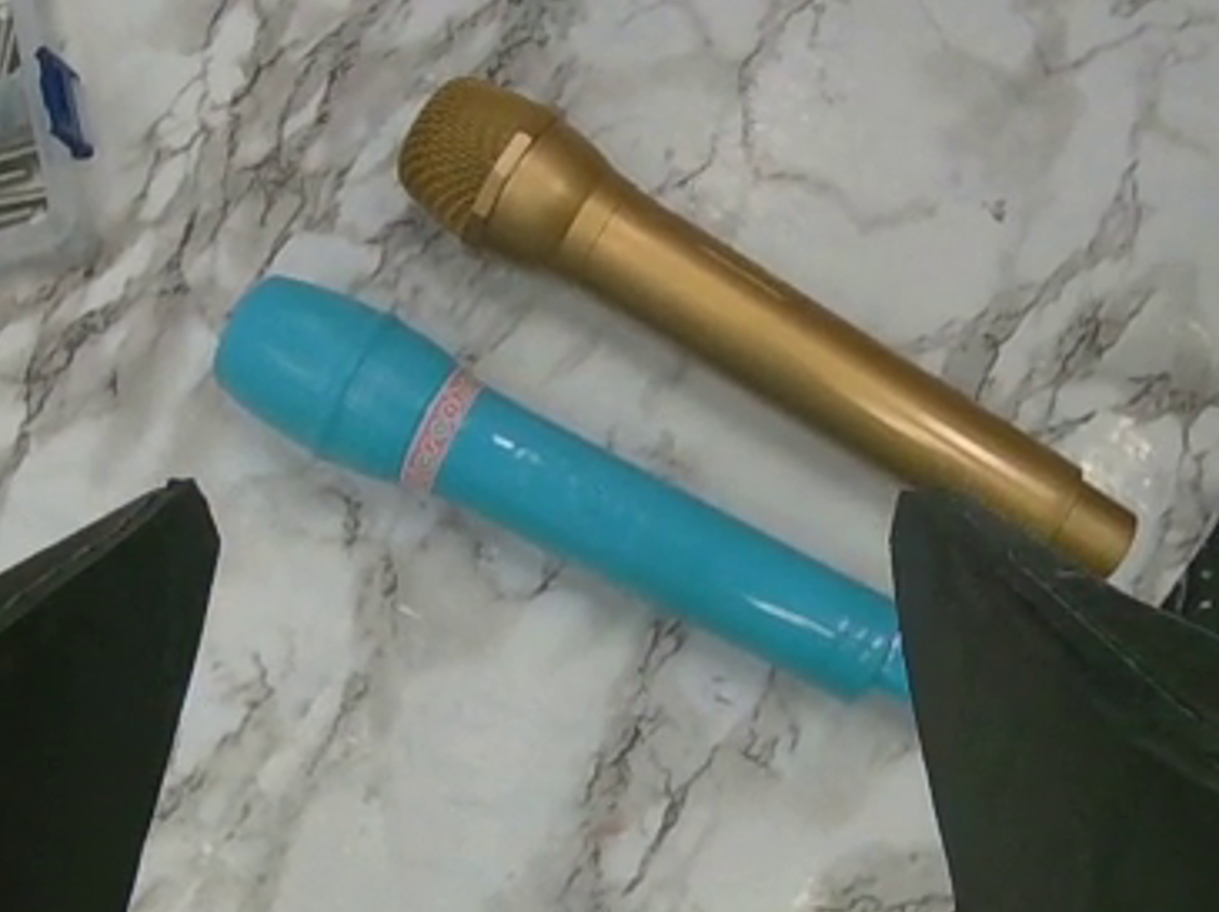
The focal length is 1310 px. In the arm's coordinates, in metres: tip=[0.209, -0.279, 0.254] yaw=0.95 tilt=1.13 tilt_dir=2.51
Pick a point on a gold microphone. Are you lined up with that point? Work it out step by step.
Gold microphone: at (492, 162)
Going straight down, the gripper lands at: (590, 638)
Gap right in the image ≈ -0.026 m
Gap up in the image ≈ 0.125 m
Image right, in the arm's axes = (cos(yaw), sin(yaw)) = (cos(0.95), sin(0.95)) = (0.582, 0.813)
Image up, in the arm's axes = (-sin(yaw), cos(yaw)) = (-0.813, 0.582)
Move = gap right · image right + gap up · image up = -0.026 · (0.582, 0.813) + 0.125 · (-0.813, 0.582) = (-0.117, 0.052) m
New position = tip + move = (0.209, -0.279) + (-0.117, 0.052) = (0.092, -0.227) m
Length of the move = √((-0.117)² + 0.052²) = 0.128 m
Lined up (within 0.02 m)? 0.128 ≥ 0.02, so no
